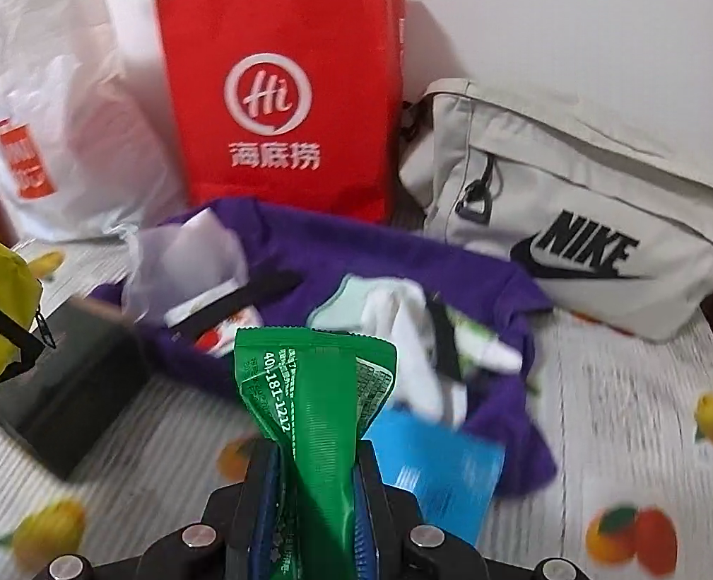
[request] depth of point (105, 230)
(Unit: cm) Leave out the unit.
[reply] 43.7
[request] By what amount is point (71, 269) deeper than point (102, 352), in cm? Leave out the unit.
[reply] 16.8
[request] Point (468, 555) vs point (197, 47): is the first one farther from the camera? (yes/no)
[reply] No
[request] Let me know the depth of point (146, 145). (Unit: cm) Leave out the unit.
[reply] 43.2
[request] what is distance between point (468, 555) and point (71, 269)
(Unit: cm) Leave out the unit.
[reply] 49.8
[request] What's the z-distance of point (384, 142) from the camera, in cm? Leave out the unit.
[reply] 40.1
